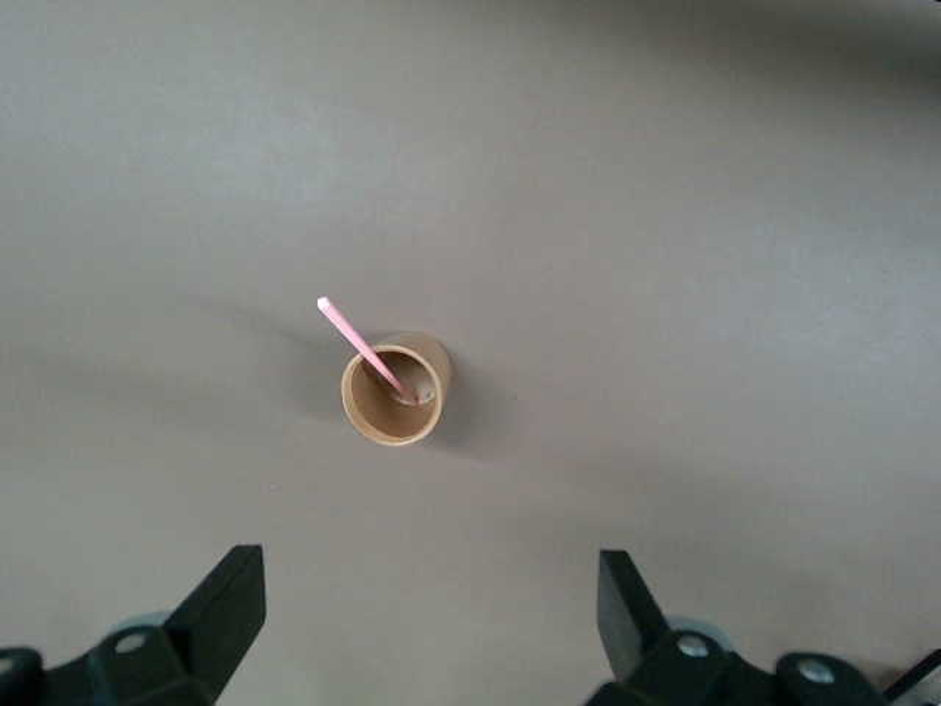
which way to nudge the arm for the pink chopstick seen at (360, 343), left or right left
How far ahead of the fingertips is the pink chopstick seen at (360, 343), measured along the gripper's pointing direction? roughly 26.5 centimeters
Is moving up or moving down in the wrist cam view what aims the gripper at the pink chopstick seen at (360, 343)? up
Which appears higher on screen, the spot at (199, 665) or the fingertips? the fingertips
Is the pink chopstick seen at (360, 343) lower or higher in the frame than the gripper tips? higher
